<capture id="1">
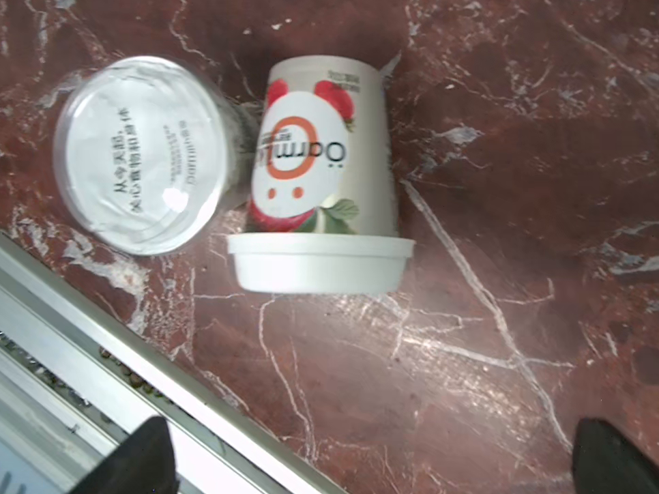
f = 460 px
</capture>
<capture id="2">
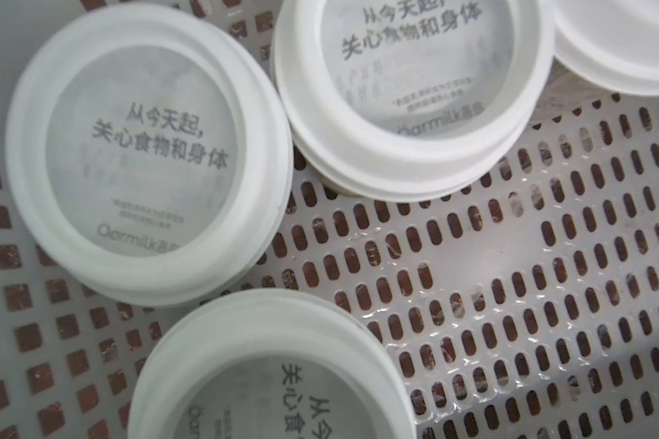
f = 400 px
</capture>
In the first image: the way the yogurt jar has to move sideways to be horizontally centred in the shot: right.
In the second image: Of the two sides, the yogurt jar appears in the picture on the left.
